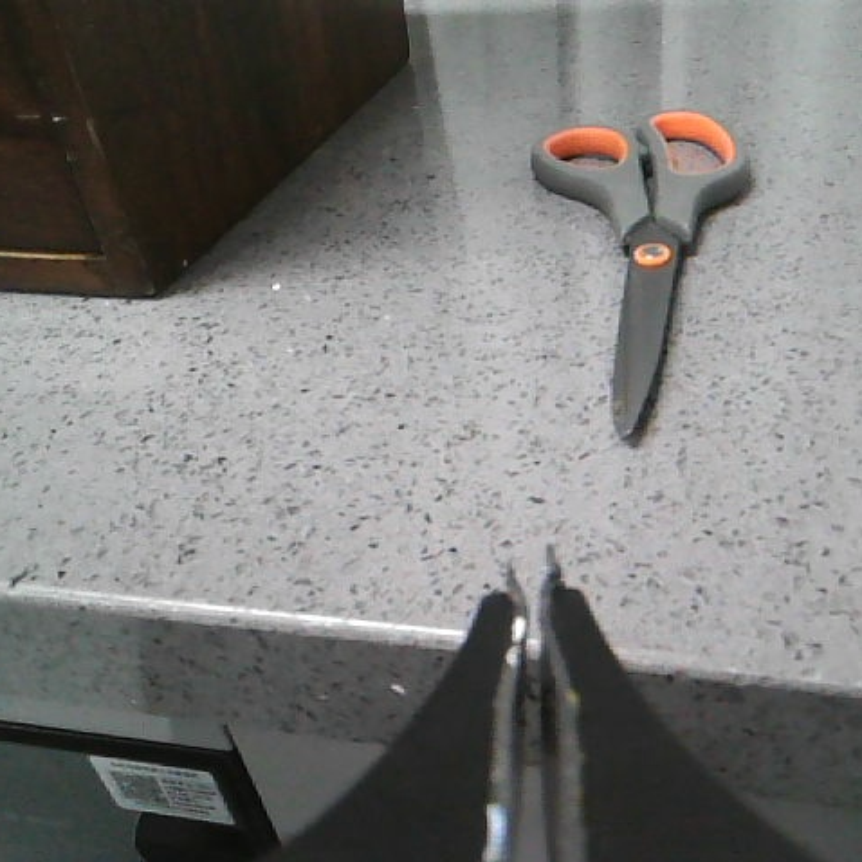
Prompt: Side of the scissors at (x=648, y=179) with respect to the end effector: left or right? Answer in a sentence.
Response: Compared with the jaws, the scissors at (x=648, y=179) are off to the right.

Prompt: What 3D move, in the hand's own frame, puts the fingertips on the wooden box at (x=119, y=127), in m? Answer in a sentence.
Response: The gripper should go 0.119 m to the left, 0.058 m up and 0.176 m forward.

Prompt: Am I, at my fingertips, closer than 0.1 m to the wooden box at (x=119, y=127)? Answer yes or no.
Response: no

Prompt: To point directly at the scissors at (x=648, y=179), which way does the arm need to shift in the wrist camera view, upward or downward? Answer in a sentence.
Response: Judging by the wrist camera, the tool tip reaches alignment with the scissors at (x=648, y=179) by moving up.

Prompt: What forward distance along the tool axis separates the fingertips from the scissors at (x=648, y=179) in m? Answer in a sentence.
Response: Looking down the gripper's axis, the fingertips are behind the scissors at (x=648, y=179) by 0.242 m.

